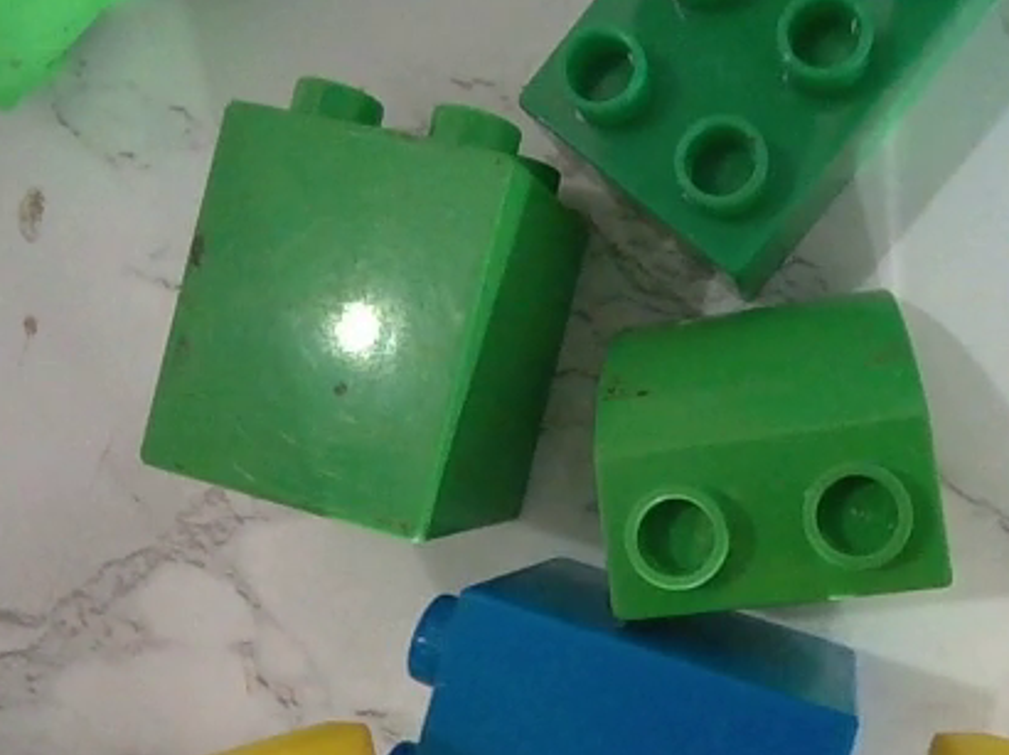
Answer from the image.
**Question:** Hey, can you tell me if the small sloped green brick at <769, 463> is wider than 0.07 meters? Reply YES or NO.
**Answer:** NO.

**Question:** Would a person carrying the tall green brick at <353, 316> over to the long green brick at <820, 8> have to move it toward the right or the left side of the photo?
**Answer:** right

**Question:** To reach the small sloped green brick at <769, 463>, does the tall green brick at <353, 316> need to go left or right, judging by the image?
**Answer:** right

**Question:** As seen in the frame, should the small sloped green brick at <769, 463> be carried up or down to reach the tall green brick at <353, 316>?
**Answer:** up

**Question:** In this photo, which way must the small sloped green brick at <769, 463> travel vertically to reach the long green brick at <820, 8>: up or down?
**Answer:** up

